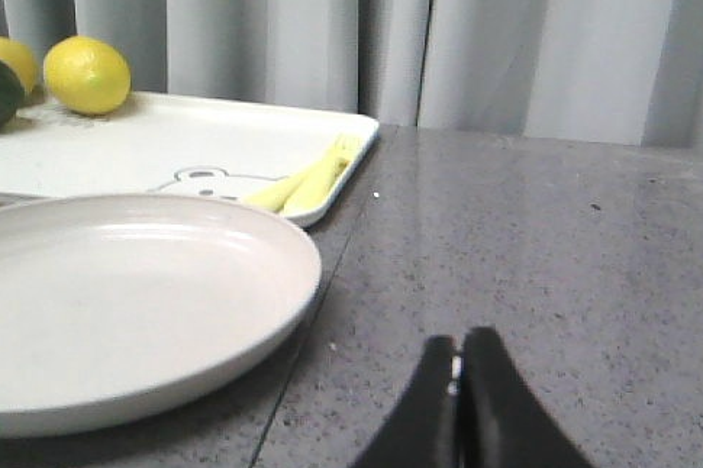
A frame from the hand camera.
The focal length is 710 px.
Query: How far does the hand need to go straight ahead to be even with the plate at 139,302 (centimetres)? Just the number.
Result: 20.7
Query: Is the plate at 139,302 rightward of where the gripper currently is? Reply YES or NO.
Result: NO.
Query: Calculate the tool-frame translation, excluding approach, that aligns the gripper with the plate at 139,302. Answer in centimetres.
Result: left: 15.8; down: 10.1
